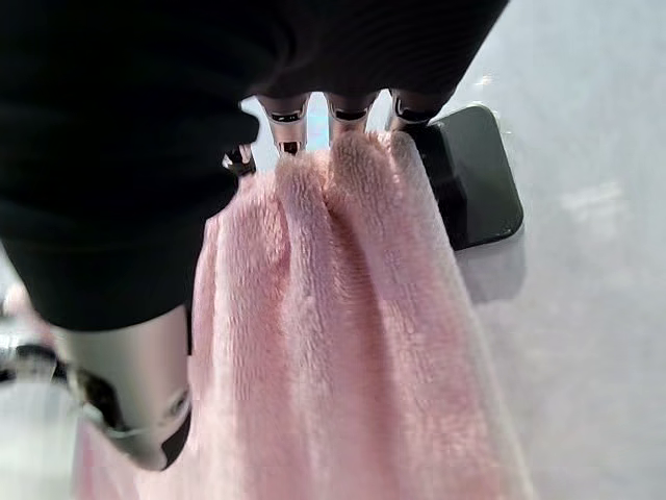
How far does the point at [514, 394] lie from the point of view of this shot? Answer in inches.
~7.5 inches
Which is closer to where the photo was taken from, the point at [535, 454] or the point at [289, 146]?
the point at [289, 146]
How much farther than the point at [435, 75] is the point at [513, 56] from the camera? Answer in inches.
~4.3 inches
Distance of the point at [342, 111] from the lens? Answer in inches.
~4.9 inches
What's the depth to the point at [476, 159]? Answer in inches.
~8.0 inches
What distance separates the point at [476, 159] from the point at [435, 75]? Answer in inches.
~4.9 inches
how far away is the point at [513, 56] from the point at [289, 146]
Answer in inches.
~6.8 inches
